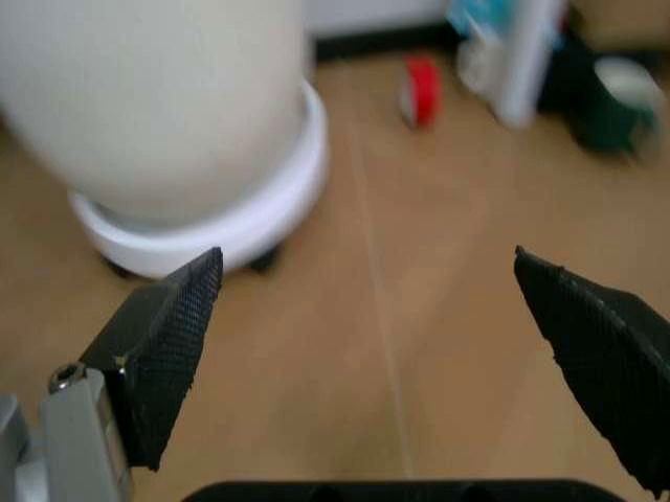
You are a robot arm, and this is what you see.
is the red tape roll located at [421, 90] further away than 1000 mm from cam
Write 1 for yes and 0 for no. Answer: 0
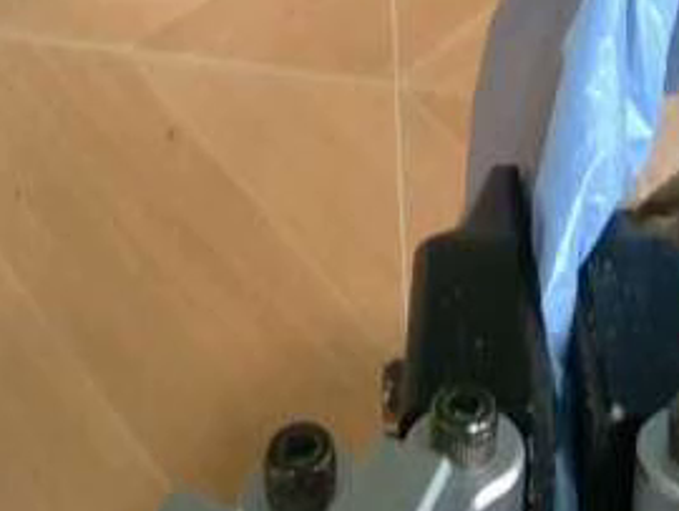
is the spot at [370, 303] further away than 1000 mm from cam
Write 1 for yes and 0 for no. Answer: 0
